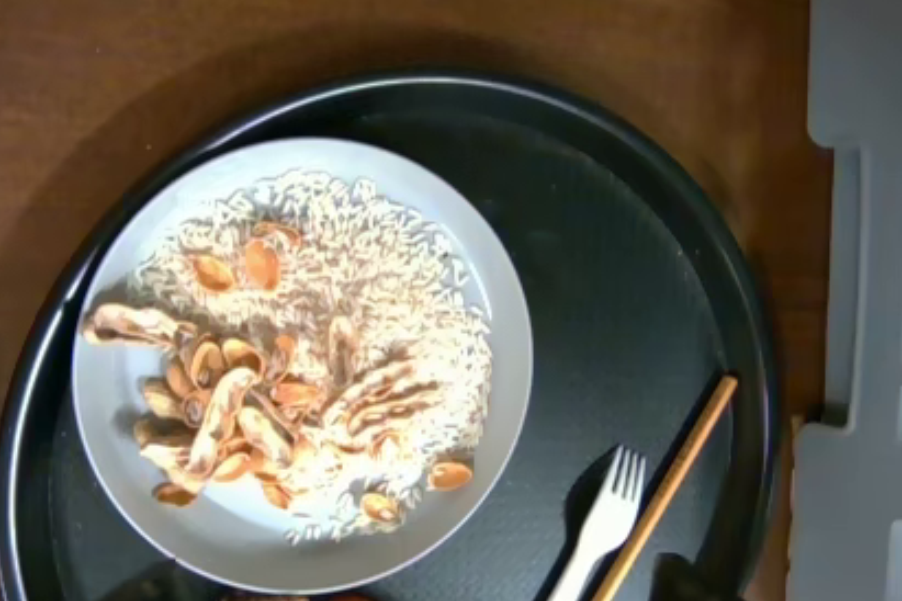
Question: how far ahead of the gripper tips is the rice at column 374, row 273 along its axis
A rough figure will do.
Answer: about 21 centimeters

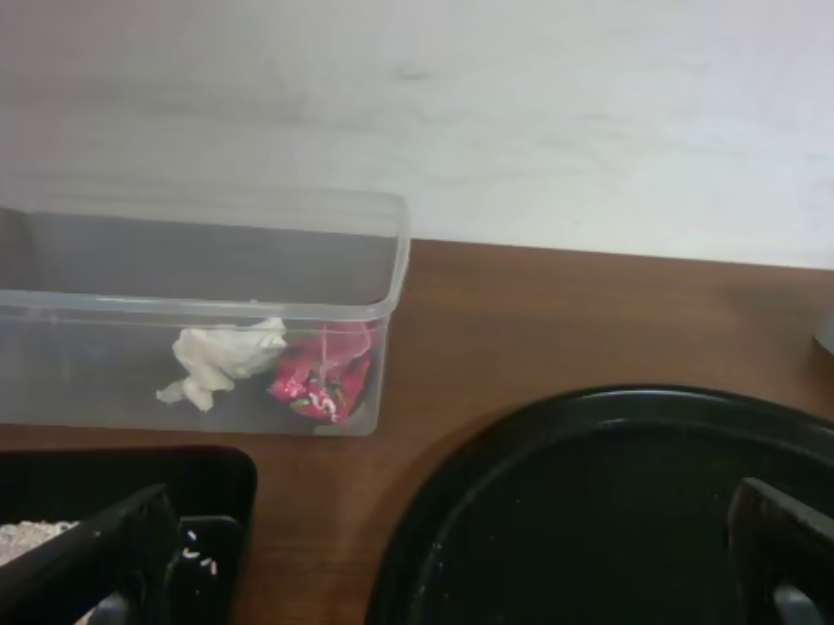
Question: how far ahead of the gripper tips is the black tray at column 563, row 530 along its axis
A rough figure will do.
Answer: about 15 centimeters

